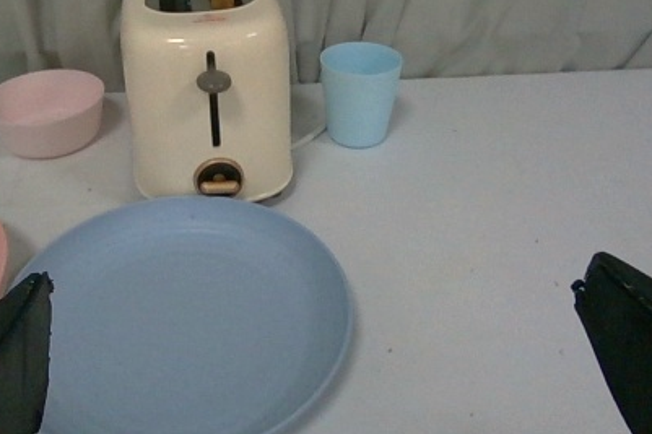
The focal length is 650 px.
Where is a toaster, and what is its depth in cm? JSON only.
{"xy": [205, 70], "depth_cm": 46.5}
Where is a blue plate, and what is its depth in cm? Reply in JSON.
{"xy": [200, 311], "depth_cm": 44.2}
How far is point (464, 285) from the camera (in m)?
0.459
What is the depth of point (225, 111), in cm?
48.5
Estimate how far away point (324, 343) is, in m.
0.404
